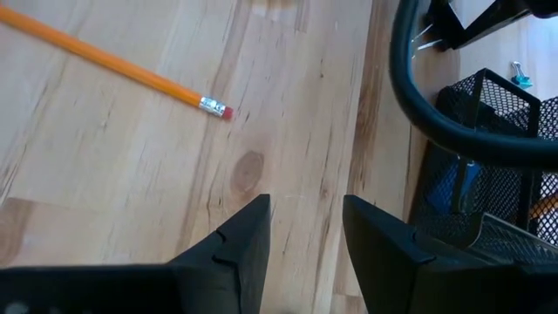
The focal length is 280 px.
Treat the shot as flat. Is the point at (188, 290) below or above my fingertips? In the shot, the point at (188, 290) is below the fingertips.
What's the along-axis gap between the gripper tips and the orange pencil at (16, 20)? Around 67 millimeters to go.
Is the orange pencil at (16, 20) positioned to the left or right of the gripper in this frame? Left, that's it.
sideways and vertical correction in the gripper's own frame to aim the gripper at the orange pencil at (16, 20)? The gripper should go 152 millimeters to the left and 71 millimeters up.
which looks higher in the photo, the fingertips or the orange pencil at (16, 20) The orange pencil at (16, 20) is higher in the photo.
